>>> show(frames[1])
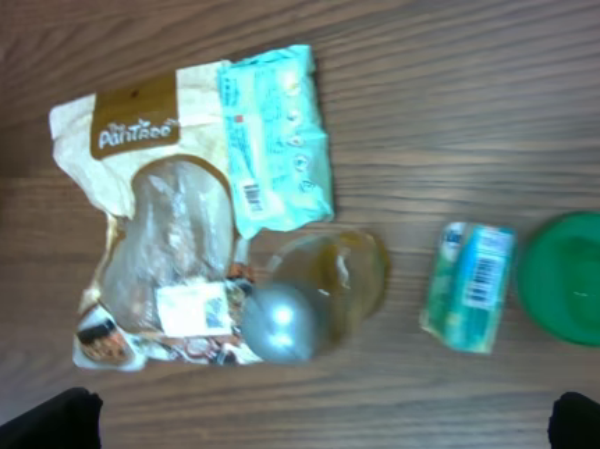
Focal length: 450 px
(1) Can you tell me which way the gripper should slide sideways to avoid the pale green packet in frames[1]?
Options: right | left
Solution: left
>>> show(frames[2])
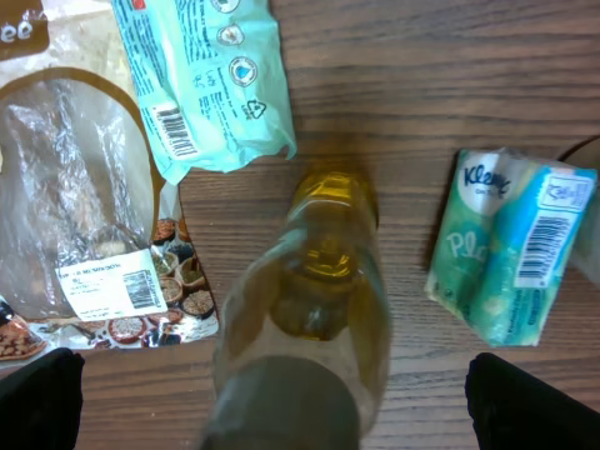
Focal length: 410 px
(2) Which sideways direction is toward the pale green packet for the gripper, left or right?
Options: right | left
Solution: left
